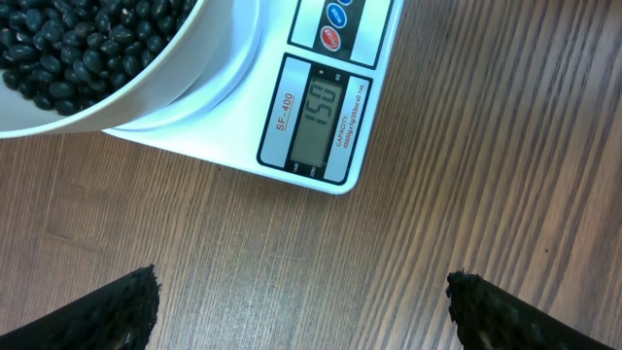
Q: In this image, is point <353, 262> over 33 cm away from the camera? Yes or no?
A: No.
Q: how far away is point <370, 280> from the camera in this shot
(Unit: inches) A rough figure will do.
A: About 8 in.
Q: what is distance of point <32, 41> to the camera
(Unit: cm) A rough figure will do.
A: About 15 cm.
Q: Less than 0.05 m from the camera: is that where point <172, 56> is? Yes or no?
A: No.
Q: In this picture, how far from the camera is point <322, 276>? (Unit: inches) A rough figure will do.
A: About 8 in.
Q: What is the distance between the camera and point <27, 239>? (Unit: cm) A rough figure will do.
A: About 21 cm.
